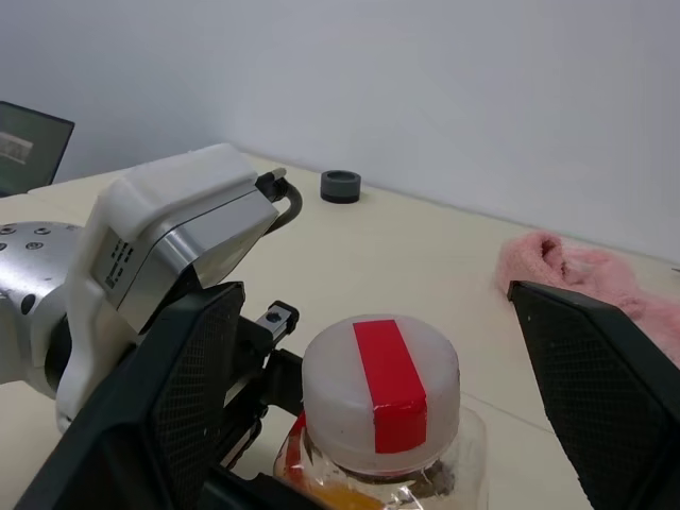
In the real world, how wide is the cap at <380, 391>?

1.5 inches

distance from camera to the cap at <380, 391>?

3.7 inches

